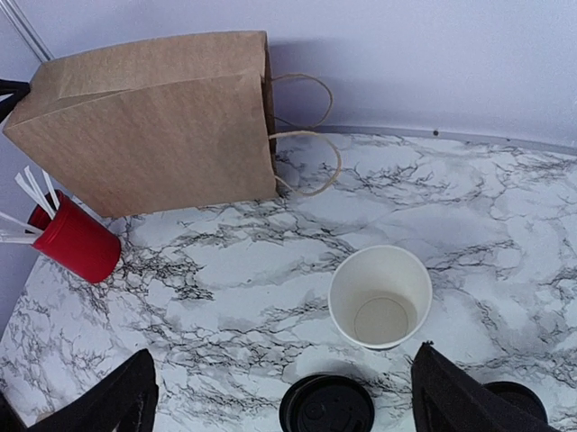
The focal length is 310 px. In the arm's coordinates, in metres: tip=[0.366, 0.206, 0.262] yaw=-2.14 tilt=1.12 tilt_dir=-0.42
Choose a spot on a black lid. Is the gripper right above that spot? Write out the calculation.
Black lid: at (323, 402)
Going straight down, the gripper lands at: (347, 396)
Error right in the picture ≈ -0.023 m
Error up in the picture ≈ -0.004 m
Picture right, in the arm's axes = (cos(yaw), sin(yaw)) = (cos(-2.14), sin(-2.14)) = (-0.539, -0.842)
Picture up, in the arm's axes = (-sin(yaw), cos(yaw)) = (0.842, -0.539)
Move = error right × picture right + error up × picture up = -0.023 × (-0.539, -0.842) + (-0.004) × (0.842, -0.539) = (0.009, 0.022) m
New position = tip + move = (0.366, 0.206) + (0.009, 0.022) = (0.375, 0.228) m
Distance to move = √(0.009² + 0.022²) = 0.024 m
Lined up (within 0.02 m)? 0.024 ≥ 0.02, so no
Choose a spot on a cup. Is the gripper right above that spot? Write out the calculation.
Cup: at (381, 287)
Going straight down, the gripper lands at: (347, 396)
Error right in the picture ≈ 0.047 m
Error up in the picture ≈ 0.113 m
Picture right, in the arm's axes = (cos(yaw), sin(yaw)) = (cos(-2.14), sin(-2.14)) = (-0.539, -0.842)
Picture up, in the arm's axes = (-sin(yaw), cos(yaw)) = (0.842, -0.539)
Move = error right × picture right + error up × picture up = 0.047 × (-0.539, -0.842) + 0.113 × (0.842, -0.539) = (0.070, -0.100) m
New position = tip + move = (0.366, 0.206) + (0.070, -0.100) = (0.436, 0.106) m
Distance to move = √(0.070² + (-0.100)²) = 0.122 m
Lined up (within 0.02 m)? 0.122 ≥ 0.02, so no
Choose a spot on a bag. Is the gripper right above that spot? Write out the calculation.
Bag: at (147, 126)
Going straight down, the gripper lands at: (347, 396)
Error right in the picture ≈ -0.166 m
Error up in the picture ≈ 0.252 m
Picture right, in the arm's axes = (cos(yaw), sin(yaw)) = (cos(-2.14), sin(-2.14)) = (-0.539, -0.842)
Picture up, in the arm's axes = (-sin(yaw), cos(yaw)) = (0.842, -0.539)
Move = error right × picture right + error up × picture up = -0.166 × (-0.539, -0.842) + 0.252 × (0.842, -0.539) = (0.302, 0.004) m
New position = tip + move = (0.366, 0.206) + (0.302, 0.004) = (0.668, 0.210) m
Distance to move = √(0.302² + 0.004²) = 0.302 m
Lined up (within 0.02 m)? 0.302 ≥ 0.02, so no
